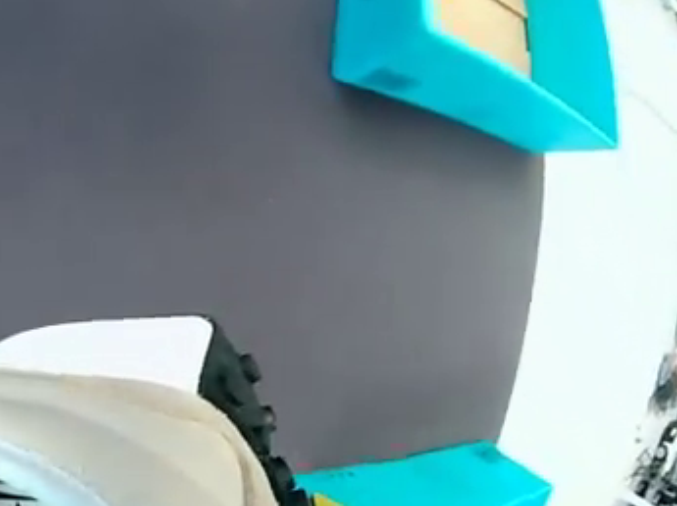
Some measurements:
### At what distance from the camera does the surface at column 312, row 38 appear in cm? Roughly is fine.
37

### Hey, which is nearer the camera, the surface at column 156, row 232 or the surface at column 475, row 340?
surface at column 156, row 232

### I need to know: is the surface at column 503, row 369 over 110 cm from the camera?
No

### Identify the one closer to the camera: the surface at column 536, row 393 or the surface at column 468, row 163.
surface at column 468, row 163

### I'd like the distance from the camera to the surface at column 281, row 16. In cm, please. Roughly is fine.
35

